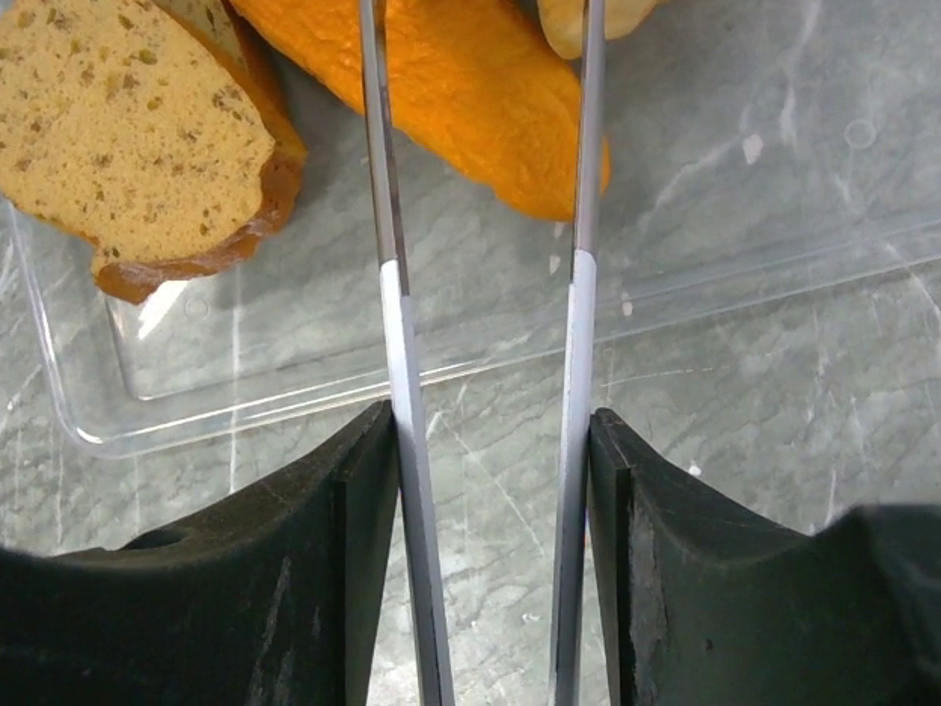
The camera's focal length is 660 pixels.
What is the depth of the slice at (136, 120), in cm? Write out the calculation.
True span: about 8.1 cm
Edges: (42, 219), (211, 44)
Span in pixels = sqrt((211 - 42)^2 + (219 - 44)^2) = 243 px
Depth = focal length * true span / span in pixels = 660 * 8.1 / 243 = 22.0 cm
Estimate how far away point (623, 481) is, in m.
0.099
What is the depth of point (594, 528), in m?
0.131
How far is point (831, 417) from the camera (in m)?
0.244
